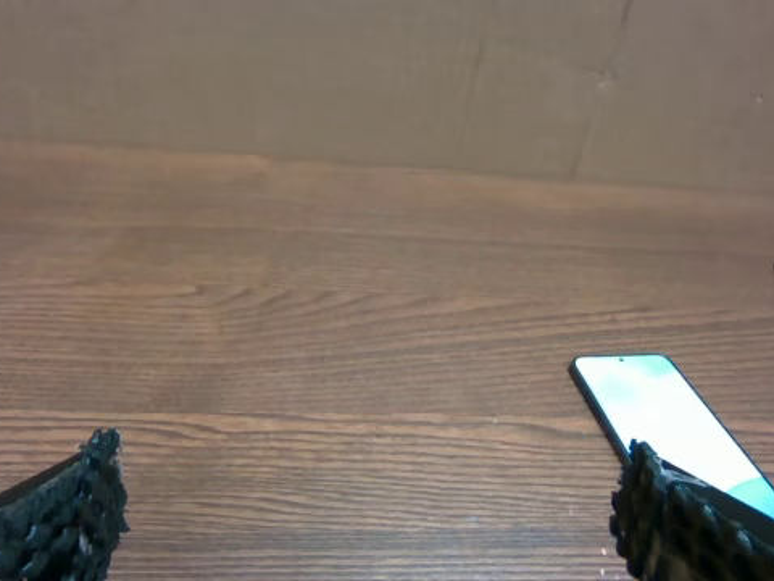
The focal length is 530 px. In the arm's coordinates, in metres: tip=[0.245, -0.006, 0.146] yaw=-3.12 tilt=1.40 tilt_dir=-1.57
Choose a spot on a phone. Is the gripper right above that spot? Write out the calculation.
Phone: pixel (650, 409)
Where the gripper would land: below the image
Offset right in the image ≈ 0.194 m
Offset up in the image ≈ 0.166 m
Image right, in the arm's axes = (cos(yaw), sin(yaw)) = (cos(-3.12), sin(-3.12)) = (-1.000, -0.022)
Image up, in the arm's axes = (-sin(yaw), cos(yaw)) = (0.022, -1.000)
Move = offset right * image right + offset up * image up = 0.194 * (-1.000, -0.022) + 0.166 * (0.022, -1.000) = (-0.190, -0.170) m
Target = tip + move = (0.245, -0.006) + (-0.190, -0.170) = (0.055, -0.176) m
Distance to move = sqrt((-0.190)^2 + (-0.170)^2) = 0.255 m
Lined up (within 0.02 m)? 0.255 >= 0.02, so no
